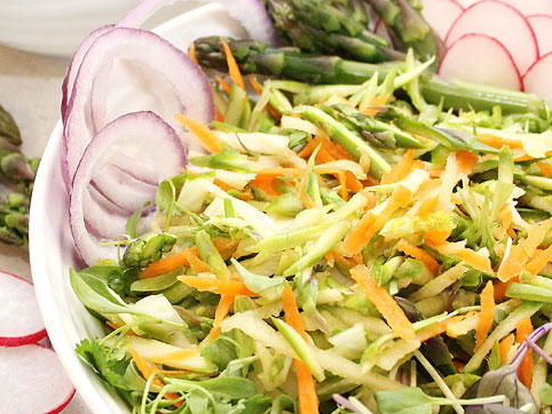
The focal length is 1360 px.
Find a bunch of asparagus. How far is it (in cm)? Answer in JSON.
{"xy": [346, 22], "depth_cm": 43.9}
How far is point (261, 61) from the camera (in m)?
0.43
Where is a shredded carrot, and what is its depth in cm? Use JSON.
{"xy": [307, 398], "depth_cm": 32.7}
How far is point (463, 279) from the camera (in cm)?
35.1
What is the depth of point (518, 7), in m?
0.44
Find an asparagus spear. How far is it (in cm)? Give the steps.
Pixel: (359, 74)
Opposite edges: (194, 44), (544, 109)
Size in pixels = √((544 − 194)² + (109 − 44)²) = 356 px
Real size ≈ 11.3 cm
Depth = focal length × real size ÷ size in pixels = 1360 × 11.3 ÷ 356 = 43.2 cm
